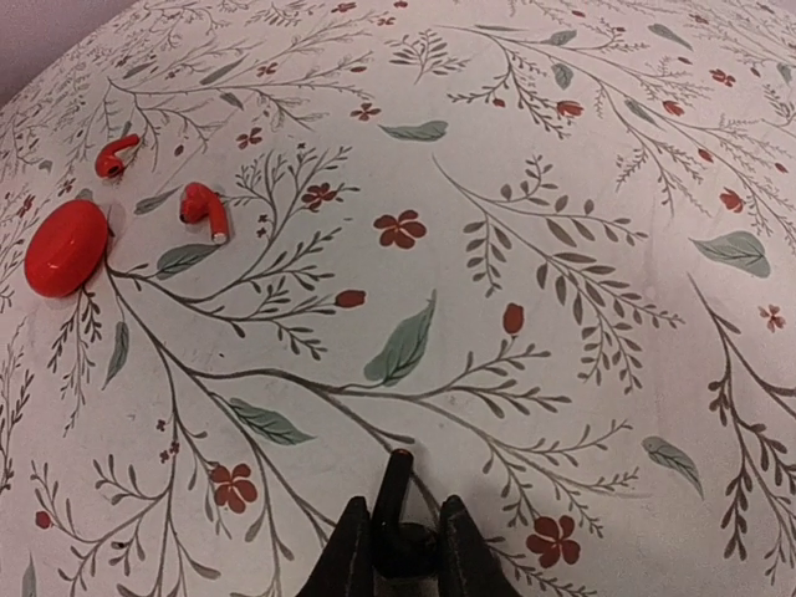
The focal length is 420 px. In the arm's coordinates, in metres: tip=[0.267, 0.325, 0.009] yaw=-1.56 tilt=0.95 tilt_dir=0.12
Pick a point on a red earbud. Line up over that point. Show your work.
Red earbud: pixel (200, 202)
Going straight down, the gripper lands at: (408, 512)
Error right in the picture ~ -0.077 m
Error up in the picture ~ 0.105 m
Picture right, in the arm's axes = (cos(yaw), sin(yaw)) = (cos(-1.56), sin(-1.56)) = (0.011, -1.000)
Picture up, in the arm's axes = (-sin(yaw), cos(yaw)) = (1.000, 0.011)
Move = error right * picture right + error up * picture up = -0.077 * (0.011, -1.000) + 0.105 * (1.000, 0.011) = (0.104, 0.078) m
Goal = tip + move = (0.267, 0.325) + (0.104, 0.078) = (0.371, 0.403) m
Length of the move = sqrt(0.104**2 + 0.078**2) = 0.130 m
Lined up already (within 0.02 m)? 0.130 >= 0.02, so no
